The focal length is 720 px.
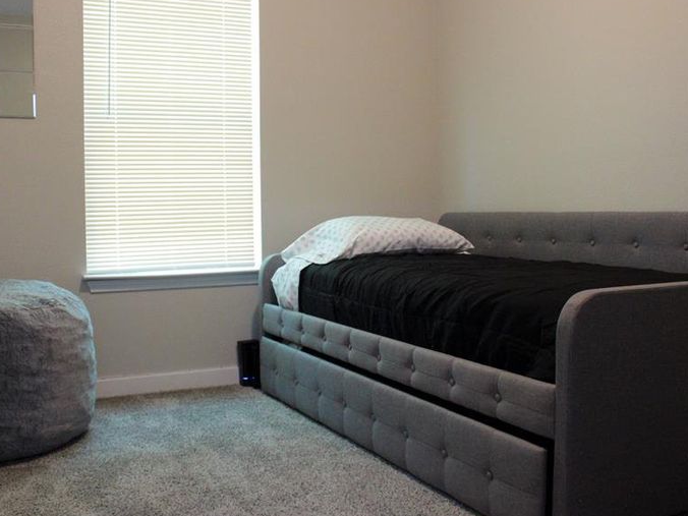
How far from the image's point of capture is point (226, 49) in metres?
3.51

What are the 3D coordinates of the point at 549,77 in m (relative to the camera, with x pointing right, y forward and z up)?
(0.89, 3.19, 0.78)

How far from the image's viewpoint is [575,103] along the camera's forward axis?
10.0ft

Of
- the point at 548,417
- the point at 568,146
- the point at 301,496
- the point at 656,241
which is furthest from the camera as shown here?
the point at 568,146

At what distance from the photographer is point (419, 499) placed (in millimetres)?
2064

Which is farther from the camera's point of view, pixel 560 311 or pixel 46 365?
pixel 46 365

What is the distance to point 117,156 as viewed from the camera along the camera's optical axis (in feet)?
10.8

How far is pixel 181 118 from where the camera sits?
343 cm

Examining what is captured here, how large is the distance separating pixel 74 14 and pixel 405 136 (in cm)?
175

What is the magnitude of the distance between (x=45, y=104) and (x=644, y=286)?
97.8 inches

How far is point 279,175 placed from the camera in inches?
140

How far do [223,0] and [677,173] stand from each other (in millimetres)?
2181

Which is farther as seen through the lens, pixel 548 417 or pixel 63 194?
pixel 63 194

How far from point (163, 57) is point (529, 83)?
1700 millimetres

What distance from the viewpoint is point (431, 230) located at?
323 cm

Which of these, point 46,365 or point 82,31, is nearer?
point 46,365

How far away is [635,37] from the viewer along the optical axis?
9.06 ft

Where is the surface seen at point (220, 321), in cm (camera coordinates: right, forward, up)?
(-60, 348, -31)

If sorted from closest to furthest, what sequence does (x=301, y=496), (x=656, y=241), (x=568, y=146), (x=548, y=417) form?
(x=548, y=417) < (x=301, y=496) < (x=656, y=241) < (x=568, y=146)

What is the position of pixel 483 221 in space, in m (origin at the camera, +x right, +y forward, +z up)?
(0.65, 3.42, 0.17)

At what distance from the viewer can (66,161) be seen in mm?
3097

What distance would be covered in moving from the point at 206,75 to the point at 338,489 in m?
2.16

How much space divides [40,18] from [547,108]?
7.28 ft
